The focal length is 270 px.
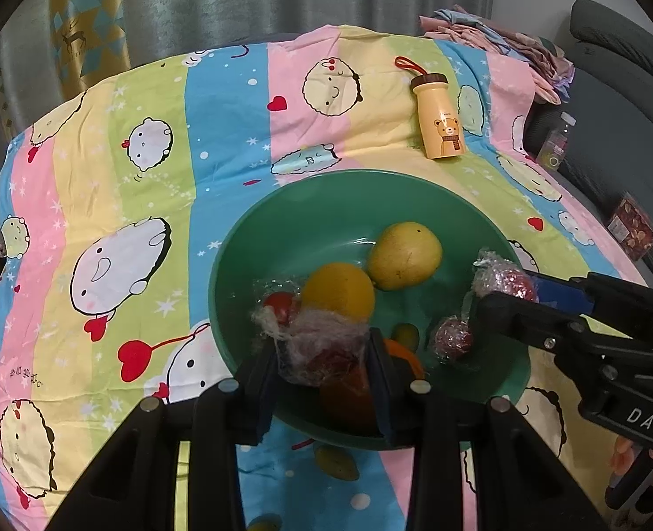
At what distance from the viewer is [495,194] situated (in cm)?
33.1

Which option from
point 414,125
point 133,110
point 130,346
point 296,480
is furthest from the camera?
point 414,125

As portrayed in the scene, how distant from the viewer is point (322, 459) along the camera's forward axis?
14.1 centimetres

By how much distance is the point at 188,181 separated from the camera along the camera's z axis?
0.349 metres

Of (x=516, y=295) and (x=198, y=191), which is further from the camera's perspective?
(x=198, y=191)

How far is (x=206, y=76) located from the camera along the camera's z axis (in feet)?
0.943

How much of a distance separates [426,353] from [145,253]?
1.019ft

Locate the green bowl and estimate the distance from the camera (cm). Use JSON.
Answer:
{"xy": [257, 243], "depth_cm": 19.7}

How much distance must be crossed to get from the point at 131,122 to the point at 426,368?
18.05 inches

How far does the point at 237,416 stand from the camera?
2.68 inches

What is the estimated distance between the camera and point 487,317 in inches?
4.06

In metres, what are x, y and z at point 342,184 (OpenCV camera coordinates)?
(0.014, -0.069, 0.224)

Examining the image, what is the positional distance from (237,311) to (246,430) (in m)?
0.107

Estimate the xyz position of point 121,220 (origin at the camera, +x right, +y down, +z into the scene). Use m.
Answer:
(-0.307, -0.067, 0.316)

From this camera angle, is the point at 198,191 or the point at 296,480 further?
the point at 198,191

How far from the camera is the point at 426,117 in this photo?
353mm

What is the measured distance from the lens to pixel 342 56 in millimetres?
312

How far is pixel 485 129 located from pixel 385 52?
0.912ft
